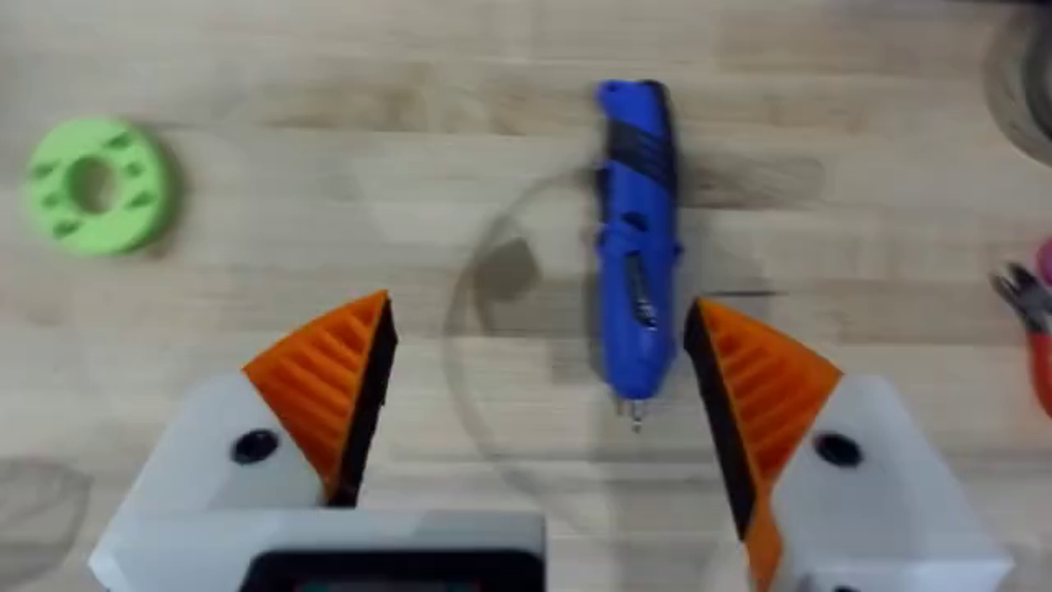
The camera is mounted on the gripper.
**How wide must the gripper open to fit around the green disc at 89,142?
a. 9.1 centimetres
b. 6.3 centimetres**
a. 9.1 centimetres

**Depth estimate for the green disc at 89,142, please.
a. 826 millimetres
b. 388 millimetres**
b. 388 millimetres

